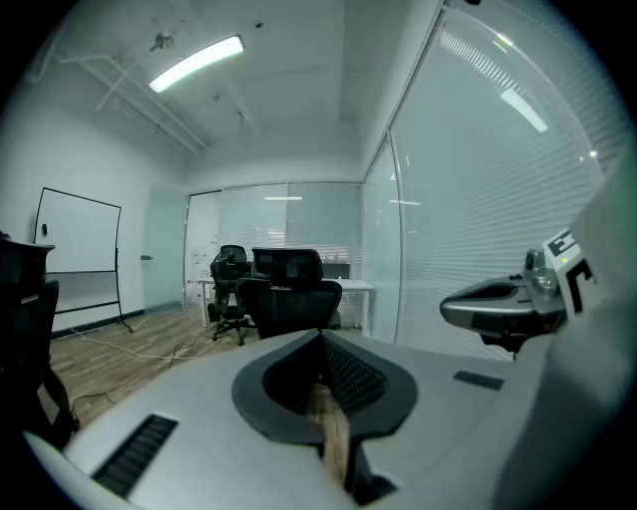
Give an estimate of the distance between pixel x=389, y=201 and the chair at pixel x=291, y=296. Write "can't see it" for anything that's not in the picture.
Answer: That's roughly 1.34 meters.
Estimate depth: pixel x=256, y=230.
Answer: Somewhere near 2.50 meters.
